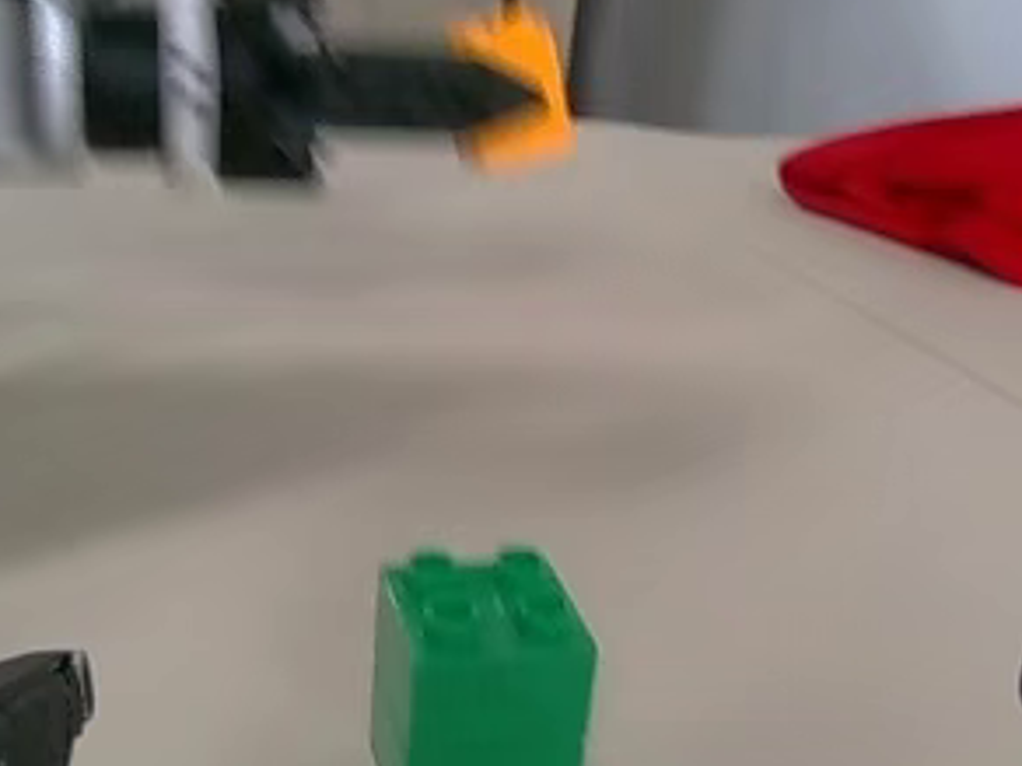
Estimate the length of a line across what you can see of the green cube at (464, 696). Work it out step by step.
Actual span ≈ 3.9 cm
Opposite edges: (372, 696), (589, 696)
Apparent span = 589 − 372 = 217 px
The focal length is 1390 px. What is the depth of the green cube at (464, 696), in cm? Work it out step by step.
Distance from the camera = focal length × actual span / apparent span = 1390 × 3.9 / 217 = 25.0 cm
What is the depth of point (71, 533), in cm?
32.8
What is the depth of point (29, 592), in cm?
30.3
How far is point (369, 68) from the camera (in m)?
0.407
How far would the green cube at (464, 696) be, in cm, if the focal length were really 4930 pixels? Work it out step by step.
Distance from the camera = focal length × actual span / apparent span = 4930 × 3.9 / 217 = 88.6 cm
